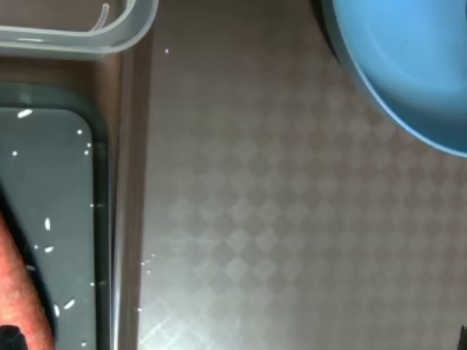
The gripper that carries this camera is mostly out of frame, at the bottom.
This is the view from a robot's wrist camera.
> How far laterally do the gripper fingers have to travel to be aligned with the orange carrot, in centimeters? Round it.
11 to the left
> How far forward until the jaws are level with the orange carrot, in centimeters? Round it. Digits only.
10
